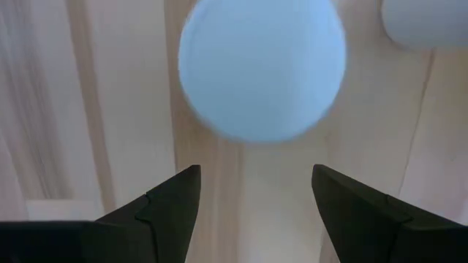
Euclidean distance, fingertips → the pill bottle at (x=262, y=69)? A rough figure will do. Tell me briefly. Around 68 millimetres to the pill bottle at (x=262, y=69).
